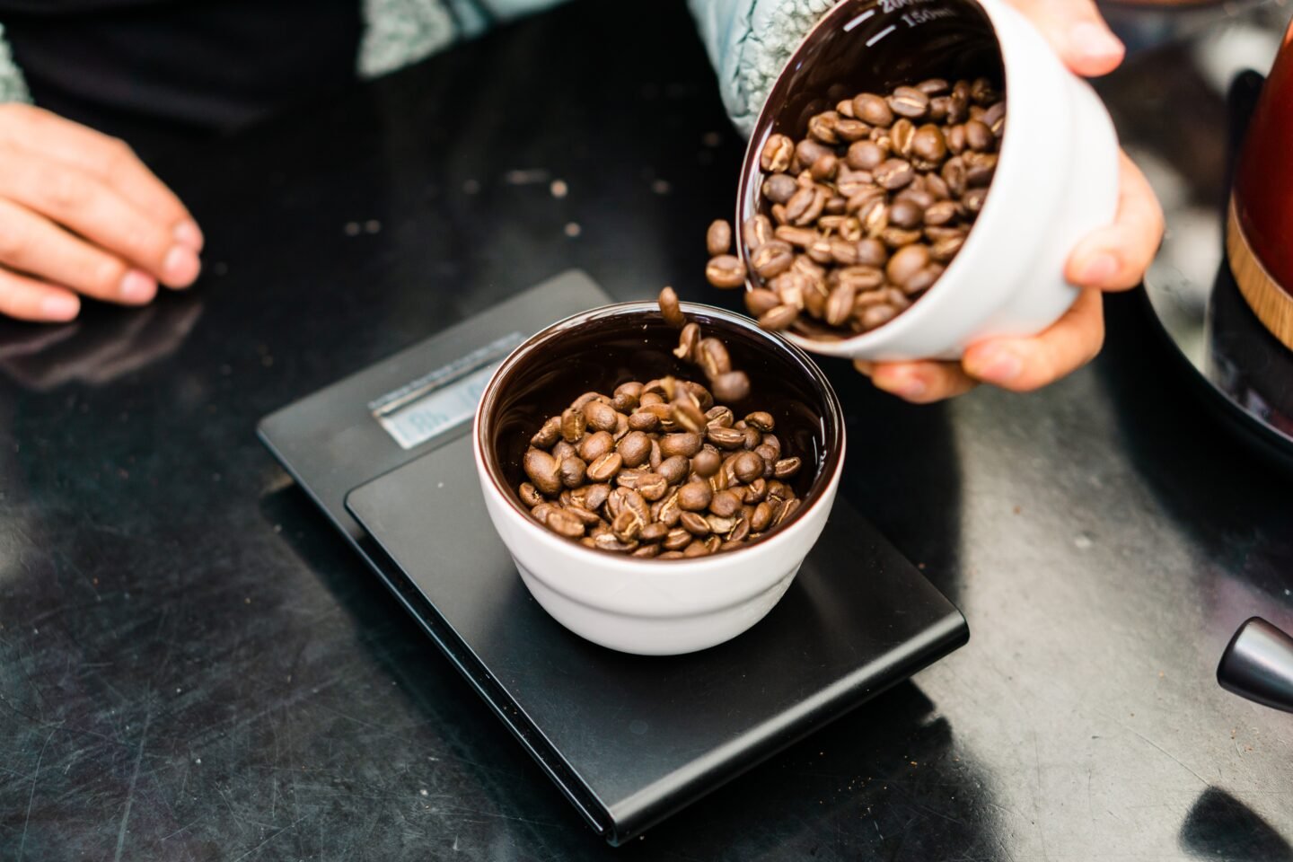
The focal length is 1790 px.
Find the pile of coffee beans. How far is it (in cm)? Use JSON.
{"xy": [864, 207], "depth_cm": 49.3}
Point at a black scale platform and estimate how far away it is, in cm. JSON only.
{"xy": [554, 671], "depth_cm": 50.2}
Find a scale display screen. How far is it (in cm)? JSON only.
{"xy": [441, 396], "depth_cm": 59.1}
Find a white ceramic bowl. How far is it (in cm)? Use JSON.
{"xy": [637, 582], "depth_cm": 46.1}
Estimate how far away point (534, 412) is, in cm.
52.4
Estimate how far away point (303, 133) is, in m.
0.735
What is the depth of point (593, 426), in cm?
51.7
